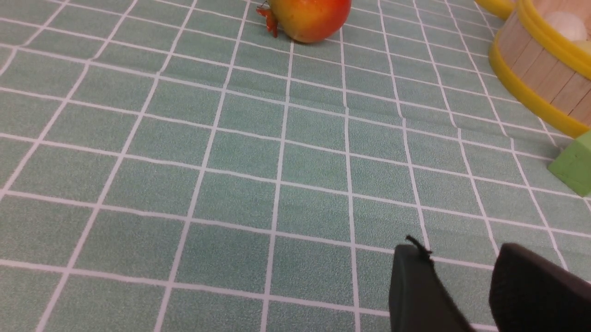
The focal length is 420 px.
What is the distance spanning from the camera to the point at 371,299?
231 mm

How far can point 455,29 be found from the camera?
49.3 centimetres

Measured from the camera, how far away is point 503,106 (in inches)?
15.68

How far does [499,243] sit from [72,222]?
262mm

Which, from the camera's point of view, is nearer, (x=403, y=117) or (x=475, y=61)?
(x=403, y=117)

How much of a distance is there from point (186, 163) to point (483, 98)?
0.953 feet

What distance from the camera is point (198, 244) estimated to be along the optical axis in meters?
0.23

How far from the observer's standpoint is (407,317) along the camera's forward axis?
0.08 meters

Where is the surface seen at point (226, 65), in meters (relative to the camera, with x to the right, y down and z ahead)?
(-0.059, -0.087, 0.344)

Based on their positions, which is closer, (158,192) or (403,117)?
(158,192)

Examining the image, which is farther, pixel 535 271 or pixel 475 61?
pixel 475 61

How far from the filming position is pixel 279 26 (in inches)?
15.65

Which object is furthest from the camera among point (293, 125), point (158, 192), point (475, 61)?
point (475, 61)

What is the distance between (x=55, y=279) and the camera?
0.658 feet

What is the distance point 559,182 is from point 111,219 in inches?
13.08

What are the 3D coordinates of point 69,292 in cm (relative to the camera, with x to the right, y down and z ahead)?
(-10.8, 5.7, 19.8)

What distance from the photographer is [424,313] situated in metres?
0.08

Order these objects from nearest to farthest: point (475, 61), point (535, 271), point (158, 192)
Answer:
1. point (535, 271)
2. point (158, 192)
3. point (475, 61)

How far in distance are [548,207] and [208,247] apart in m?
0.25

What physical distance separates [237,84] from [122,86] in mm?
85

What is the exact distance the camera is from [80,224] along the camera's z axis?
0.728ft

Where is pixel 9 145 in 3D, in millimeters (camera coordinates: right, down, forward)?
(-168, -15, 244)

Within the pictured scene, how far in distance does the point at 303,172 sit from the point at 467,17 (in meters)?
0.37
